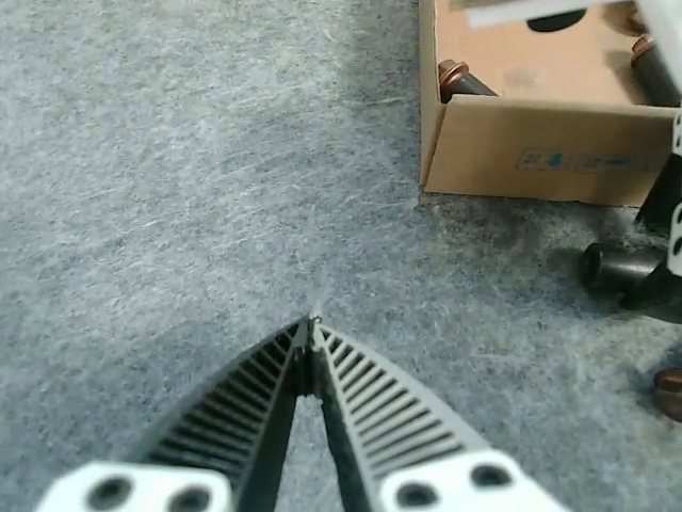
[request] The grey felt table covering seen at 160,160 — depth?
a) 23 cm b) 37 cm
[reply] a) 23 cm
[request] Find the depth of the open brown cardboard box seen at 544,160.
a) 6 cm b) 19 cm c) 10 cm d) 3 cm
[reply] b) 19 cm
[request] Camera-to-point 615,462 range?
a) 35 cm b) 16 cm c) 3 cm d) 7 cm
[reply] b) 16 cm
